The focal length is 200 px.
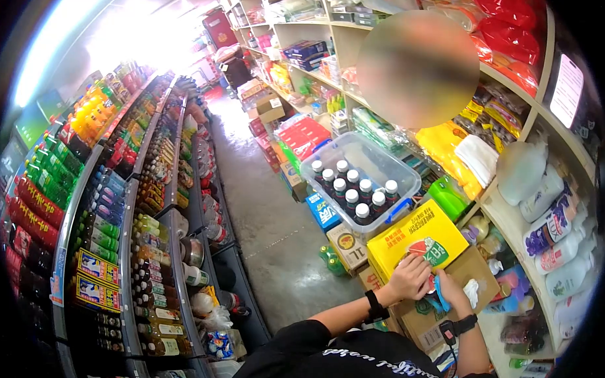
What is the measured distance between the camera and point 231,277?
1.407 m

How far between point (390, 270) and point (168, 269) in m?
0.965

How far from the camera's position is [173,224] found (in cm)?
98.6

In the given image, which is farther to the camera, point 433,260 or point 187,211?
point 187,211

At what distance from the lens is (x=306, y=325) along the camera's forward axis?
0.401m

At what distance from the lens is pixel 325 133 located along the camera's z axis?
1.081 m

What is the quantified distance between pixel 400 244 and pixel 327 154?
43.9cm

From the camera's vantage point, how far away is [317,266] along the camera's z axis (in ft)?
4.837

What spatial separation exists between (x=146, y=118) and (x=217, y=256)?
1.288 m

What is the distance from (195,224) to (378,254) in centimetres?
129.3

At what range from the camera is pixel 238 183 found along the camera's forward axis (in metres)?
2.095

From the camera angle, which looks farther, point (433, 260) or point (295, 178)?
point (295, 178)

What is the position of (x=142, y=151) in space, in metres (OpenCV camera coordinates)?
(-0.989, -0.235, 0.944)

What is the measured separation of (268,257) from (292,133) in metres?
1.012

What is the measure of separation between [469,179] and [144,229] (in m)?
1.332

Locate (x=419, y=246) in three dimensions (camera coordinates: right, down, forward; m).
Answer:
(0.334, 0.163, 0.487)

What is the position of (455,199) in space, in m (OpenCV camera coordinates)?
(0.522, 0.034, 0.544)

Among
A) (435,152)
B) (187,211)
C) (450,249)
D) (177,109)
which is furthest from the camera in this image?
(177,109)

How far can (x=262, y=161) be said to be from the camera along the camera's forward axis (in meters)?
2.176

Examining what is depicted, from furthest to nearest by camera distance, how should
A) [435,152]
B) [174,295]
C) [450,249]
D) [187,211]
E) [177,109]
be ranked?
[177,109], [187,211], [174,295], [435,152], [450,249]

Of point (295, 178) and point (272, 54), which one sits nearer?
point (295, 178)

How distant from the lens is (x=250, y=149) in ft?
7.696

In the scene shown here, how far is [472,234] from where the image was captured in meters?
0.504
